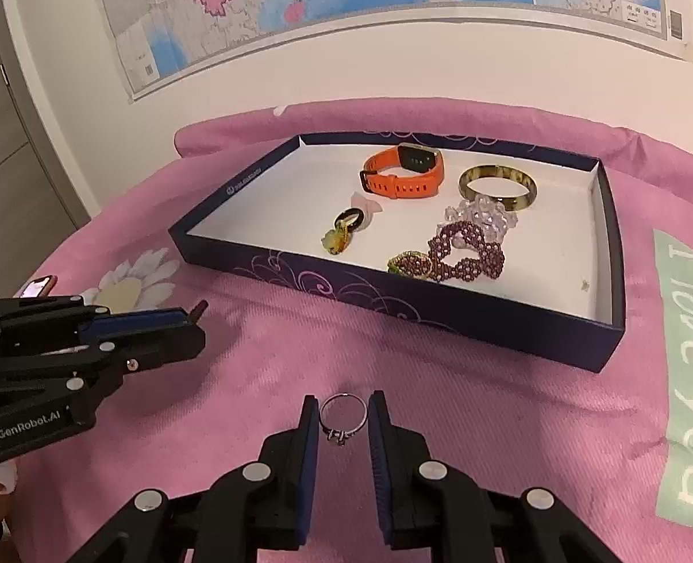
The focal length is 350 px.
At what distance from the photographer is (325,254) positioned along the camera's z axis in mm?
230

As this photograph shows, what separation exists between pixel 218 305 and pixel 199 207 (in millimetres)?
103

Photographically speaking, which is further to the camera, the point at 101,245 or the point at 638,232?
the point at 101,245

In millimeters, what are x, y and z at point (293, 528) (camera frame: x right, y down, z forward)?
(-11, 52, 60)

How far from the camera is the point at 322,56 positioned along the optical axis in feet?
1.235

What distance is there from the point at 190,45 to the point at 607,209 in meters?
0.609

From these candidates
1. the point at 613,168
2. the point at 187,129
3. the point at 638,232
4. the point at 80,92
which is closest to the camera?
the point at 638,232

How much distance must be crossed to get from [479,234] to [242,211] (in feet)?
0.648

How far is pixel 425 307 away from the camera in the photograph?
162 mm

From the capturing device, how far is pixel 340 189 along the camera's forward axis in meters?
0.293

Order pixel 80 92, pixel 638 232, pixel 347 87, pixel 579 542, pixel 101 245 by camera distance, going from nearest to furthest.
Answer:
1. pixel 579 542
2. pixel 638 232
3. pixel 101 245
4. pixel 347 87
5. pixel 80 92

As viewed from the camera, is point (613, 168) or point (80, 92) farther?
point (80, 92)

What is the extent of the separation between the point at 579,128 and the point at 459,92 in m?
0.132

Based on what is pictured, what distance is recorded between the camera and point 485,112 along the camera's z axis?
311 mm

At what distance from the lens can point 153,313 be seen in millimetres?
159

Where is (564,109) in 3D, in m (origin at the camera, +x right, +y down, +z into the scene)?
(0.215, -0.178, 0.273)

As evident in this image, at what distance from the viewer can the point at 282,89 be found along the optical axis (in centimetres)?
44.0

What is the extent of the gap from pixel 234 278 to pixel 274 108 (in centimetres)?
32.9

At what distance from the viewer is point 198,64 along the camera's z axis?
47.1cm

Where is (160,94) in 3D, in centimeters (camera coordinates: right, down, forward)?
(-36.5, -38.5, 56.4)

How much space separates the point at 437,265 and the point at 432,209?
66mm

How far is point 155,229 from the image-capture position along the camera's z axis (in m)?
0.332

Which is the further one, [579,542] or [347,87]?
[347,87]
